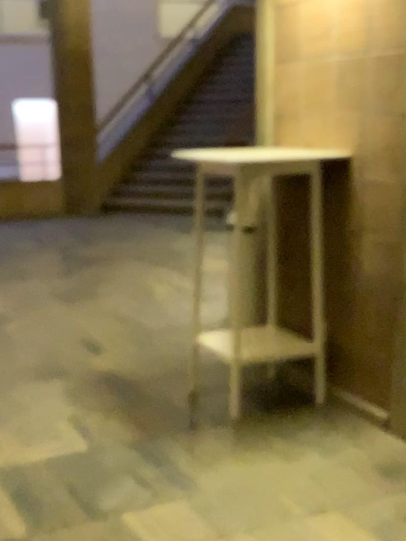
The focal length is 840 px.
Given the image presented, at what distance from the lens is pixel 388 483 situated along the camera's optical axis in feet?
10.2

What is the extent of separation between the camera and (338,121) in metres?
3.88

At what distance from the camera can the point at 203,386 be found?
415 cm

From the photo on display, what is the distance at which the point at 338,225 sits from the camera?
13.1ft

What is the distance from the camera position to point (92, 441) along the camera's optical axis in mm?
3498

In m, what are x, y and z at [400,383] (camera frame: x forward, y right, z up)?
(3.55, 0.84, -0.48)

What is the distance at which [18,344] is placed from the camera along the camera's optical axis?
192 inches

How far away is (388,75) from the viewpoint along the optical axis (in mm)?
3515

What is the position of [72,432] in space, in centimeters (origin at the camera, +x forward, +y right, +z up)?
(358, -56, -71)

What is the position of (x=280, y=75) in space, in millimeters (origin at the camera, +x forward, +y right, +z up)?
(4206, 382, 956)

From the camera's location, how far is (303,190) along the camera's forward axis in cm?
415

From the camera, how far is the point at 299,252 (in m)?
4.21
